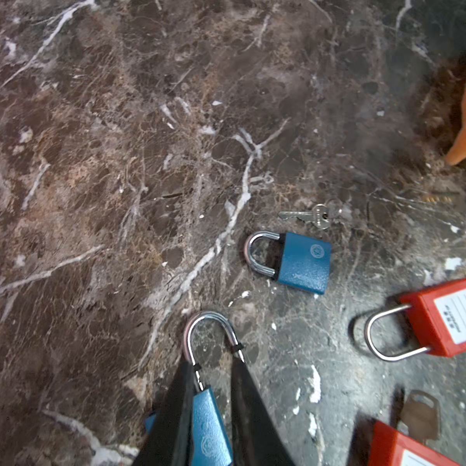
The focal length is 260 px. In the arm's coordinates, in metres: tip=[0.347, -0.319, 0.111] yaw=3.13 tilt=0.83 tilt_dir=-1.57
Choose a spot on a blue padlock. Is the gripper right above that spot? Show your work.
Blue padlock: pixel (306, 253)
Spot straight below the gripper: (209, 354)
Gap right in the image ~ 0.072 m
Gap up in the image ~ 0.064 m
Image right, in the arm's axes = (cos(yaw), sin(yaw)) = (cos(3.13), sin(3.13)) = (-1.000, 0.012)
Image up, in the arm's axes = (-sin(yaw), cos(yaw)) = (-0.012, -1.000)
Move = gap right * image right + gap up * image up = 0.072 * (-1.000, 0.012) + 0.064 * (-0.012, -1.000) = (-0.073, -0.063) m
Target = tip + move = (0.347, -0.319) + (-0.073, -0.063) = (0.274, -0.382) m
Length of the move = sqrt((-0.073)**2 + (-0.063)**2) = 0.096 m
Lined up (within 0.02 m)? 0.096 >= 0.02, so no
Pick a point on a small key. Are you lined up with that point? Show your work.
Small key: pixel (317, 216)
Spot straight below the gripper: (209, 354)
Gap right in the image ~ 0.090 m
Gap up in the image ~ 0.097 m
Image right, in the arm's axes = (cos(yaw), sin(yaw)) = (cos(3.13), sin(3.13)) = (-1.000, 0.012)
Image up, in the arm's axes = (-sin(yaw), cos(yaw)) = (-0.012, -1.000)
Move = gap right * image right + gap up * image up = 0.090 * (-1.000, 0.012) + 0.097 * (-0.012, -1.000) = (-0.091, -0.096) m
Target = tip + move = (0.347, -0.319) + (-0.091, -0.096) = (0.256, -0.415) m
Length of the move = sqrt((-0.091)**2 + (-0.096)**2) = 0.132 m
Lined up (within 0.02 m)? 0.132 >= 0.02, so no
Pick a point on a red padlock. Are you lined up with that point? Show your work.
Red padlock: pixel (451, 316)
Spot straight below the gripper: (209, 354)
Gap right in the image ~ 0.163 m
Gap up in the image ~ 0.022 m
Image right, in the arm's axes = (cos(yaw), sin(yaw)) = (cos(3.13), sin(3.13)) = (-1.000, 0.012)
Image up, in the arm's axes = (-sin(yaw), cos(yaw)) = (-0.012, -1.000)
Move = gap right * image right + gap up * image up = 0.163 * (-1.000, 0.012) + 0.022 * (-0.012, -1.000) = (-0.163, -0.020) m
Target = tip + move = (0.347, -0.319) + (-0.163, -0.020) = (0.184, -0.339) m
Length of the move = sqrt((-0.163)**2 + (-0.020)**2) = 0.164 m
Lined up (within 0.02 m)? 0.164 >= 0.02, so no
